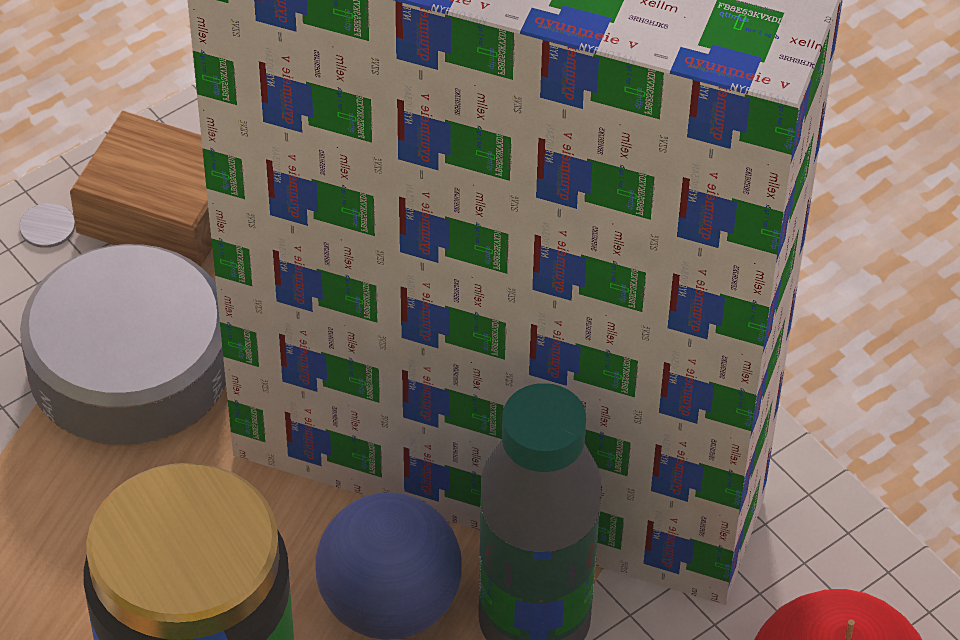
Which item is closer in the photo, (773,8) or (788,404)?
(773,8)

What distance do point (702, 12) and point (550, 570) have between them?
240 mm

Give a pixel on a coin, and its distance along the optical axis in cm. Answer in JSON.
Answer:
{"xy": [47, 225], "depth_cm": 123.2}

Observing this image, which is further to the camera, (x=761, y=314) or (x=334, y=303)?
(x=334, y=303)

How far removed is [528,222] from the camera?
3.207 ft

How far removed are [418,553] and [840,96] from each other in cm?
113.7

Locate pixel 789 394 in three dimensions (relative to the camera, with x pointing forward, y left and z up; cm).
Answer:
(196.2, -21.5, -5.2)

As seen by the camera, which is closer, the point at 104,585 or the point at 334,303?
the point at 104,585

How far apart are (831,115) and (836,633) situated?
1.13m

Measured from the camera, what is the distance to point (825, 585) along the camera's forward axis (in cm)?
112.4

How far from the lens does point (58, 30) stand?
2170 mm

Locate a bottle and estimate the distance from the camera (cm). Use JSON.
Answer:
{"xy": [539, 521], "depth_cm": 102.5}

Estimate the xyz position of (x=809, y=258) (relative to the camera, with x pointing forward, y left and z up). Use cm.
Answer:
(203.8, -23.8, 4.4)

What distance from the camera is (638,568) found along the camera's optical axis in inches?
44.02

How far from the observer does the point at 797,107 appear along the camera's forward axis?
2.914 feet

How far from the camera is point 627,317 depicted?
1.00 m

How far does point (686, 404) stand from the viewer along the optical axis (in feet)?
3.37

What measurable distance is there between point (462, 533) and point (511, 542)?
0.332ft

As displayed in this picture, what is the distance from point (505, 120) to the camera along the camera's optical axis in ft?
3.09
